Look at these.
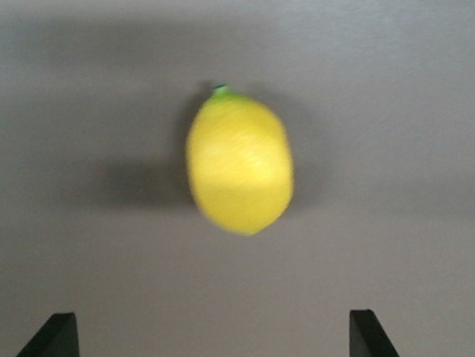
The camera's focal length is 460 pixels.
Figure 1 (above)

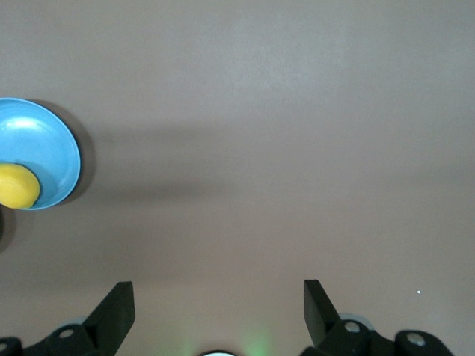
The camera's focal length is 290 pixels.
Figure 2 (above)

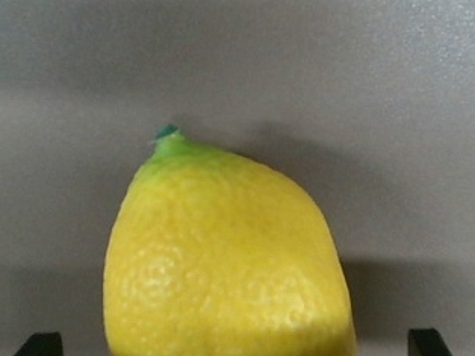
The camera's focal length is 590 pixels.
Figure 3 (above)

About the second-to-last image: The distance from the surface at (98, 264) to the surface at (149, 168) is 232 millimeters.
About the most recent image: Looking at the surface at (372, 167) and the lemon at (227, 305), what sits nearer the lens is the lemon at (227, 305).
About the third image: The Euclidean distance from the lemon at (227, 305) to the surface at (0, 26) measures 105 millimeters.
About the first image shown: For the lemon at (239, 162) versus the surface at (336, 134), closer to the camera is the lemon at (239, 162).
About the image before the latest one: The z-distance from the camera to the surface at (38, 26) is 470 millimeters.
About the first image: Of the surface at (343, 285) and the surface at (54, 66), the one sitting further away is the surface at (343, 285).
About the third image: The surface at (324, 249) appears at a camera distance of 144 millimeters.
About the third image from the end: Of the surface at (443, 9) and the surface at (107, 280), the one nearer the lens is the surface at (443, 9).
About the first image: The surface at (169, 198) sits 321 millimeters from the camera.
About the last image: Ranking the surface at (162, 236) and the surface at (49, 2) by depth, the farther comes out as the surface at (49, 2).
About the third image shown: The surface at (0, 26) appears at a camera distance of 169 millimeters.
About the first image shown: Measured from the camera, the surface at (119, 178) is 317 millimeters away.
